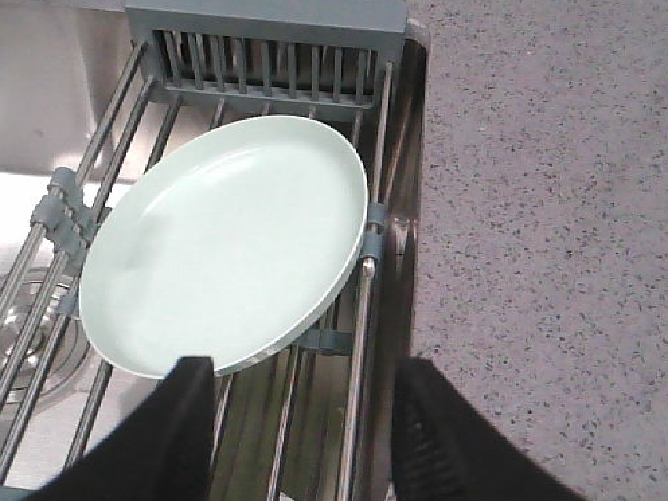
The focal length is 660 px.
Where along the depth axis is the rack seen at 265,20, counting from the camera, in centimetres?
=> 42.1 centimetres
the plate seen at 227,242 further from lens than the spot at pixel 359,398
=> yes
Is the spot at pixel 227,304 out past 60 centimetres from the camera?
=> no
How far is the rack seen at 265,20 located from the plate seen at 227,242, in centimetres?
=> 14.8 centimetres
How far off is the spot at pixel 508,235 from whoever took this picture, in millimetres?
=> 344 millimetres
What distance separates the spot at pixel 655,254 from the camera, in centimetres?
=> 33.9 centimetres
